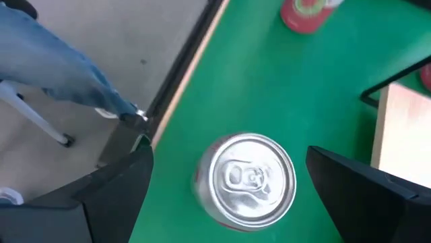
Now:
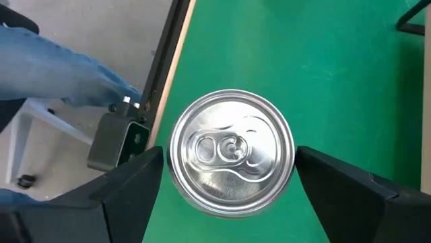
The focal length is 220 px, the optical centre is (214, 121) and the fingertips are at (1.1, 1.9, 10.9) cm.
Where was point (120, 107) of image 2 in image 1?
[133, 119]
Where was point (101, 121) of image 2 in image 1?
[117, 128]
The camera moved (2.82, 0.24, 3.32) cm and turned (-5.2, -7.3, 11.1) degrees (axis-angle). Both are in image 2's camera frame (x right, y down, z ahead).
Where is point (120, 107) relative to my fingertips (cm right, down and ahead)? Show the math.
In image 1: (133, 119)
Lens distortion: small
With the camera's turn undone = (133, 119) rotated by (5.2, 7.3, -11.1) degrees = (162, 112)
Shift in x = 162 − 120 = 42 px
Pixels from centre = 162 − 214 = -52 px
Depth = (focal length × move right − pixels from centre × move ahead) / shift = (220 × 2.82 − (-52) × 3.32) / 42 = (620.4 − (-172.64)) / 42 = 793.04 / 42 = 18.9 cm
Right of the camera = (x − centre x) × depth / focal length = (120 − 214) × 18.9 / 220 = -8.1 cm
Down from the camera = (y − centre y) × depth / focal length = (107 − 121) × 18.9 / 220 = -1.2 cm
From the fingertips = (right, down, depth) − fingertips = (-8.1, -1.2, 18.9) − (1.1, 1.9, 10.9) = (-9.2, -3.1, 8.0) cm
Between the fingers? no
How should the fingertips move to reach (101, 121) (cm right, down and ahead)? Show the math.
In image 1: (117, 128)
Lens distortion: small
With the camera's turn undone = (117, 128) rotated by (5.2, 7.3, -11.1) degrees = (150, 123)
Shift in x = 150 − 101 = 49 px
Pixels from centre = 150 − 214 = -64 px
Depth = (focal length × move right − pixels from centre × move ahead) / shift = (220 × 2.82 − (-64) × 3.32) / 49 = (620.4 − (-212.48)) / 49 = 832.88 / 49 = 17.0 cm
Right of the camera ≈ -8.9 cm
Down from the camera ≈ -0.1 cm
From the fingertips = (right, down, depth) − fingertips = (-8.9, -0.1, 17.0) − (1.1, 1.9, 10.9) = (-10.0, -2.0, 6.1) cm
Between the fingers? no
